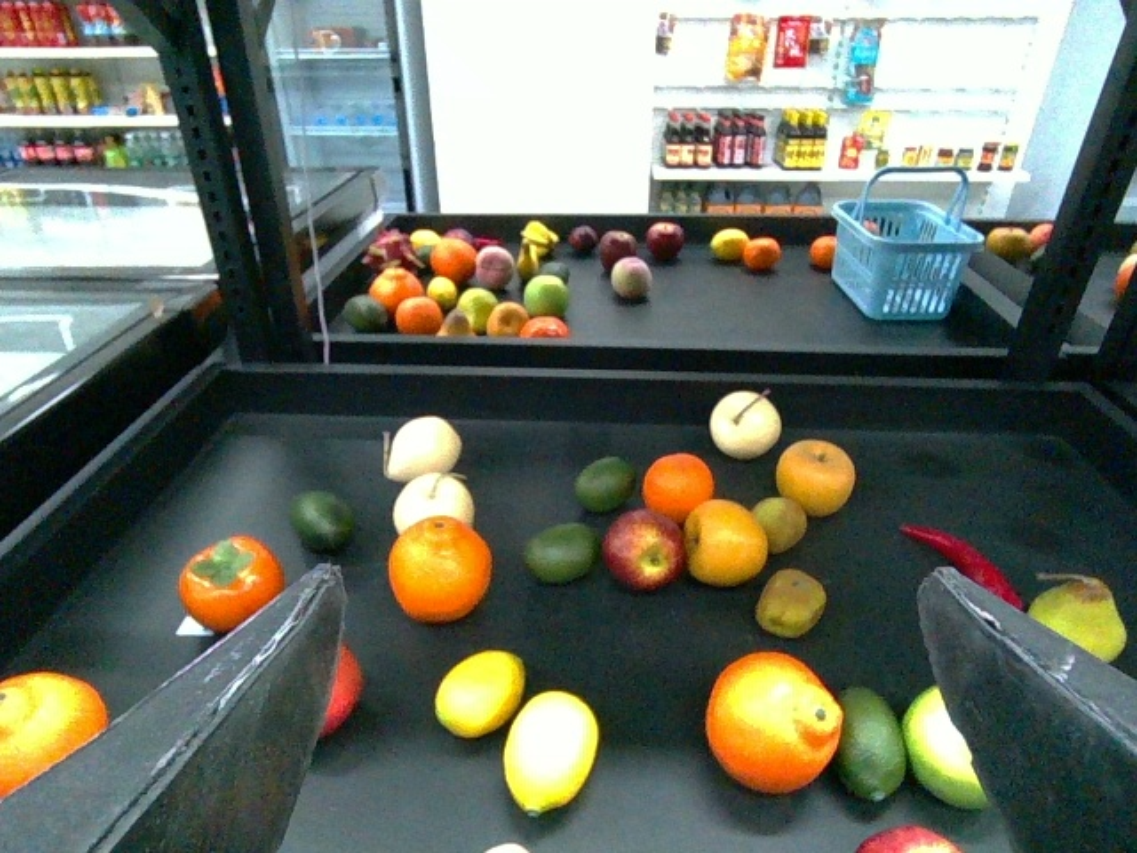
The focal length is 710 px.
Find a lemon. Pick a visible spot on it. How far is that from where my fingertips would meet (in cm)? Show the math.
Where the fingertips would meet: at (624, 594), depth ≈ 10.0 cm
Lemon: at (480, 692), depth ≈ 56.1 cm
Forward = object depth − fingertip depth = 56.1 − 10.0 = 46.1 cm
Right of the fingertips ≈ -7.8 cm
Down from the fingertips ≈ 18.2 cm
Total distance = √(forward² + right² + down²) = √(46.1² + (-7.8)² + 18.2²) = 50.2 cm
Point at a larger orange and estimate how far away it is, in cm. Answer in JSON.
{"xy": [54, 711], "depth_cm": 50.5}
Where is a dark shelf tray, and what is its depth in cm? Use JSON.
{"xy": [235, 454], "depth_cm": 94.2}
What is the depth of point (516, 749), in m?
0.520
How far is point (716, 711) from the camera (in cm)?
53.1
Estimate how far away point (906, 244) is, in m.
1.277
